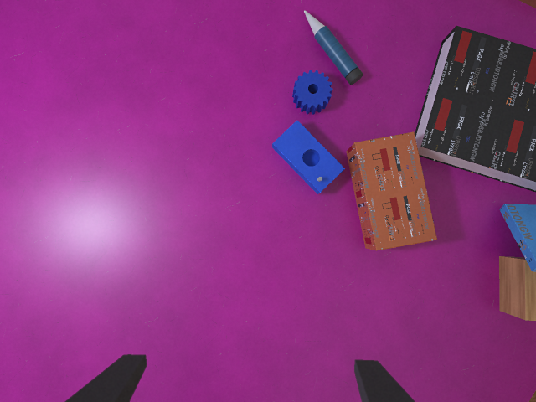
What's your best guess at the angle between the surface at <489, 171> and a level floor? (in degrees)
90
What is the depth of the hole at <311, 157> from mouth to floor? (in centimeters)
1.3
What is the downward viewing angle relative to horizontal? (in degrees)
86
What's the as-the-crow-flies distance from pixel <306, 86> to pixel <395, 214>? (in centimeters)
16.6
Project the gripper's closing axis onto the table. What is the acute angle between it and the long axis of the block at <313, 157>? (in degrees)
46
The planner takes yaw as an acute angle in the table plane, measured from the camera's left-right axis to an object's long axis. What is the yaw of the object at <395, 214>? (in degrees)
80
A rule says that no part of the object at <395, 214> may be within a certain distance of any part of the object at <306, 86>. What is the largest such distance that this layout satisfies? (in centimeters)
5.4
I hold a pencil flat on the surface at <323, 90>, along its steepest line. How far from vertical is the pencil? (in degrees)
90
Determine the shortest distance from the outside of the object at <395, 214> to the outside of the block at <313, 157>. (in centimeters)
1.0
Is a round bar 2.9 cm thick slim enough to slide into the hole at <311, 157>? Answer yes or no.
No
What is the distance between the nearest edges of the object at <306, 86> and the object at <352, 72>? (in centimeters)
2.0
